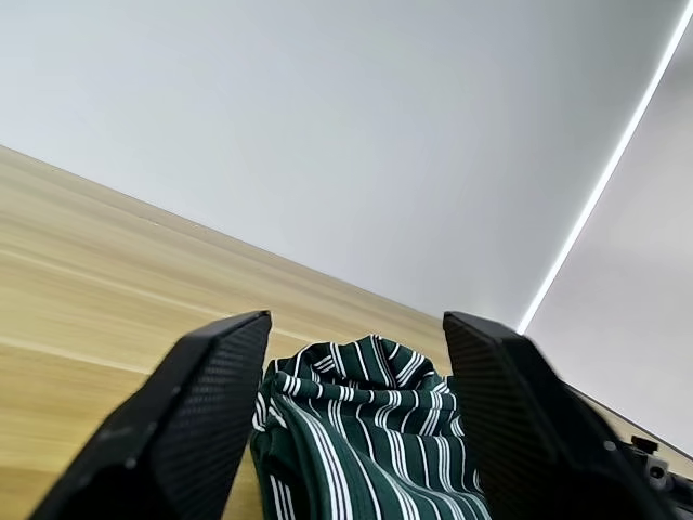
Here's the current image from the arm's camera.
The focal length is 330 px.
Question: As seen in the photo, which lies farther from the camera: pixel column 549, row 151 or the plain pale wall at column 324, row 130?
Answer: Pixel column 549, row 151 is further.

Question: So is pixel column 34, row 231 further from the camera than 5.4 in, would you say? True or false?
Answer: True

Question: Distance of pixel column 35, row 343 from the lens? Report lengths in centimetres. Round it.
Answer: Roughly 19 cm.

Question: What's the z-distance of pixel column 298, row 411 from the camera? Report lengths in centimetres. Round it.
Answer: 20 cm, roughly.

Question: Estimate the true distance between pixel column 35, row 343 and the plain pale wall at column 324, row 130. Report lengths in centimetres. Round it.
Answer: ~49 cm

